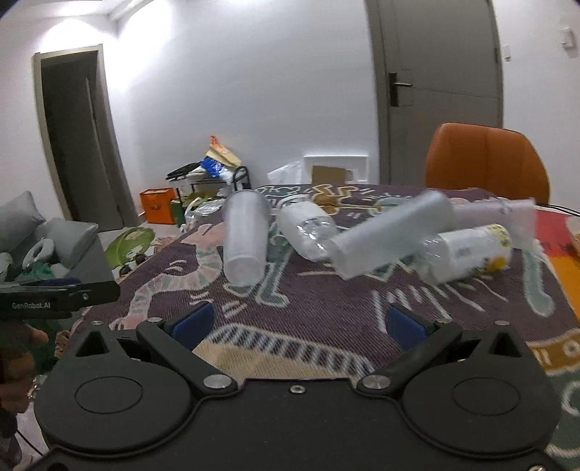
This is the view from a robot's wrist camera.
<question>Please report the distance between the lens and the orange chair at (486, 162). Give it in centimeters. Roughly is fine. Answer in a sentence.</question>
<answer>The depth is 70 cm.</answer>
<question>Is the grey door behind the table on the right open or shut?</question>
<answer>The grey door is shut.</answer>
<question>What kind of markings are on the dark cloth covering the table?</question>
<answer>Pale, repeating ornamental motifs</answer>
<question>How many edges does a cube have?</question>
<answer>Twelve edges</answer>
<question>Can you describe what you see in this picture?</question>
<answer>A black two-fingered gripper with blue pads reaches toward a table with a dark patterned cloth, on which several cans and other items lie, in a room with white walls and grey doors.</answer>
